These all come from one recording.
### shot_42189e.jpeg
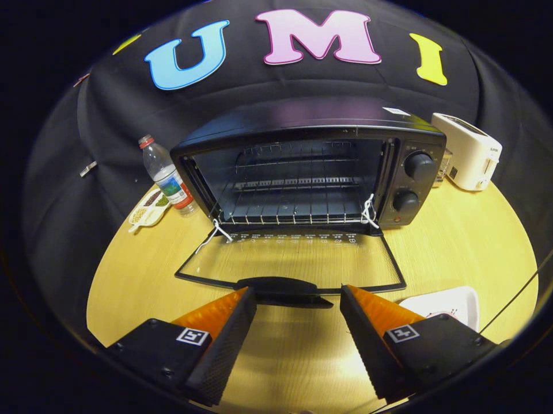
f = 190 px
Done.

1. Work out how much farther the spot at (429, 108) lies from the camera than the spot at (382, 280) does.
Approx. 19.8 cm
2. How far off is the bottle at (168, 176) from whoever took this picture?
Approx. 30.8 cm
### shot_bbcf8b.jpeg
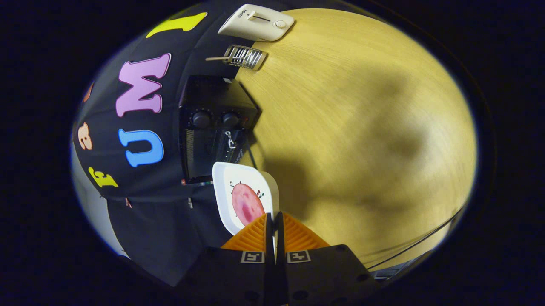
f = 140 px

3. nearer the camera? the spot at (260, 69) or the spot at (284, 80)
The spot at (284, 80)
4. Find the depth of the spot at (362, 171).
Approx. 16.7 cm
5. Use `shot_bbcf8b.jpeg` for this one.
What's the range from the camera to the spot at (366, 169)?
Approx. 16.2 cm
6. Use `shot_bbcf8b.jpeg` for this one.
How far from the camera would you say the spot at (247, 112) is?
Approx. 29.1 cm
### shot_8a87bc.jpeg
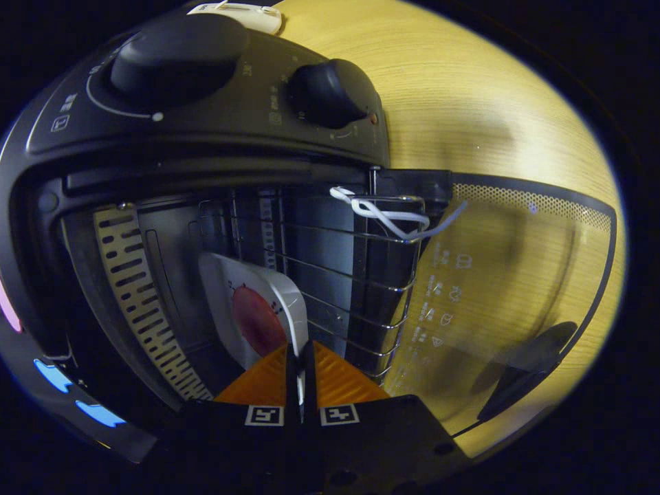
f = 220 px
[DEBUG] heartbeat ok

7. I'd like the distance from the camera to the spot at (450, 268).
Approx. 12.7 cm
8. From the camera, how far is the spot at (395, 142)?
Approx. 12.8 cm
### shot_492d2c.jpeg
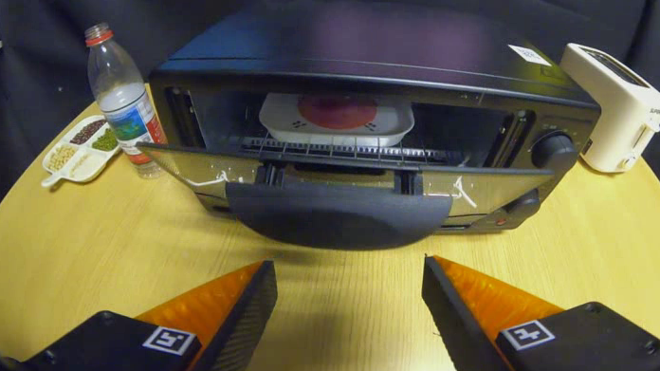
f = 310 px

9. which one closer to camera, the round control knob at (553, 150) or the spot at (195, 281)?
The round control knob at (553, 150)
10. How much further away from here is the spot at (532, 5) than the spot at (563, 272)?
Approx. 20.7 cm
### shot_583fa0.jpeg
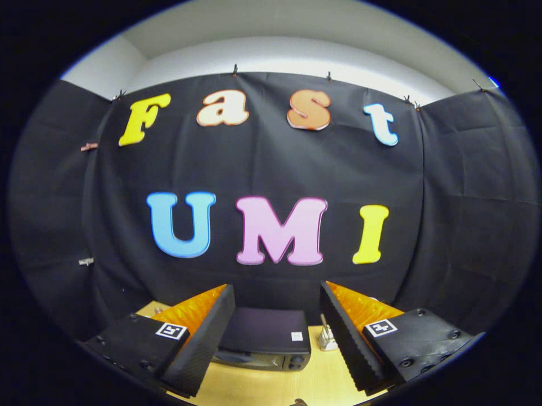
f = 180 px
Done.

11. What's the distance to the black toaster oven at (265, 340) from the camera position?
Approx. 37.9 cm
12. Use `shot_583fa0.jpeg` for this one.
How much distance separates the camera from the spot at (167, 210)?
Approx. 68.7 cm
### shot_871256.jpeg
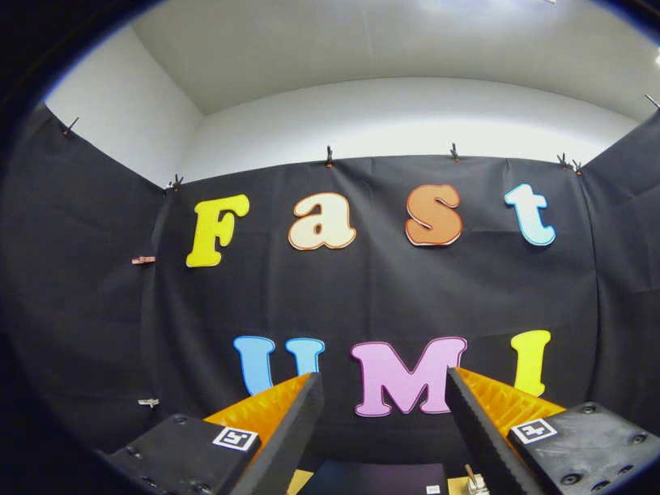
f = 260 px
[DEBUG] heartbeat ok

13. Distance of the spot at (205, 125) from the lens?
Approx. 173.3 cm
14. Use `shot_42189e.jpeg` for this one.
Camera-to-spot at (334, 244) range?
Approx. 26.2 cm
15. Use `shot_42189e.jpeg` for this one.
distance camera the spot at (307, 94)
Approx. 46.5 cm
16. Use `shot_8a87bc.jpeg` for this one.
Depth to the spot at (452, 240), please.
Approx. 12.3 cm
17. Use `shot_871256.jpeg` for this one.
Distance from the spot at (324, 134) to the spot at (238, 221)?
Approx. 81.4 cm
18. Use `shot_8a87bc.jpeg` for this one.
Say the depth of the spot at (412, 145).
Approx. 12.3 cm
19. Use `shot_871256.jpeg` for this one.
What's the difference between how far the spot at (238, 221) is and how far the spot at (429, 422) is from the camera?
Approx. 34.7 cm
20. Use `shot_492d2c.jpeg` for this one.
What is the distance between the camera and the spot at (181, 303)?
Approx. 10.6 cm
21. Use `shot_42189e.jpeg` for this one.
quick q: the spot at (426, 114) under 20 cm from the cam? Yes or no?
No
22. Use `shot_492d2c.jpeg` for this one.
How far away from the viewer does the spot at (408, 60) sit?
Approx. 16.5 cm
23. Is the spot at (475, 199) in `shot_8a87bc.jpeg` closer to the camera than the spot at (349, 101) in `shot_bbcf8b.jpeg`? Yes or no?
Yes
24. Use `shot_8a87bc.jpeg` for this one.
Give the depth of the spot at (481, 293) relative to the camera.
Approx. 11.8 cm
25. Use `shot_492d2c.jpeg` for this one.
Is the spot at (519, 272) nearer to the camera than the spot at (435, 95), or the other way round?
The spot at (435, 95)
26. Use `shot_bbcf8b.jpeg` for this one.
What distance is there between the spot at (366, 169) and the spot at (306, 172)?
Approx. 10.7 cm
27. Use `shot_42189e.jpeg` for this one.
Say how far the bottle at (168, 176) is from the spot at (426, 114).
Approx. 83.5 cm
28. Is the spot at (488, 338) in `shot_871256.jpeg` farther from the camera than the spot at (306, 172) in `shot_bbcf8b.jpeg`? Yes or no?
Yes
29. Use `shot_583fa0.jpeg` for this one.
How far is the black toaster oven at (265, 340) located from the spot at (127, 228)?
Approx. 82.5 cm
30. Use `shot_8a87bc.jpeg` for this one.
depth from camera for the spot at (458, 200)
Approx. 11.6 cm
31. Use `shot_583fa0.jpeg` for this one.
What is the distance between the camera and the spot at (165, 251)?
Approx. 69.6 cm
